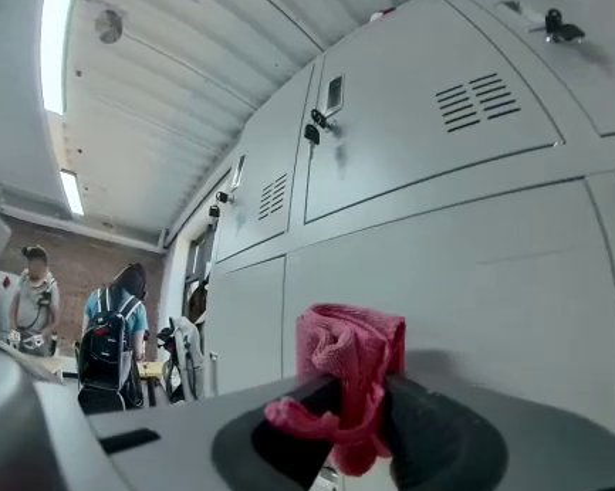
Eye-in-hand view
- How far into the scene is pixel (431,216), counting from the camera, in millimetres?
- Roughly 143 mm from the viewpoint.
- how far is pixel (550,195) from pixel (548,210) in real life
[millimetres]
- roughly 12 mm
- How far is pixel (408,402) away from pixel (431,216), in millimetres?
- Somewhere around 128 mm.
- Guess how far pixel (408,402) is from the lens. [millimetres]
- Depth: 66 mm.
- how far away is pixel (550,195) from the camera in this shot
[millimetres]
- Roughly 80 mm from the viewpoint.
- Camera-to-pixel (176,280) range, in millimetres?
- It's roughly 3352 mm from the lens.
- Need depth of pixel (203,196) from the camera. [millimetres]
- That's 2543 mm.
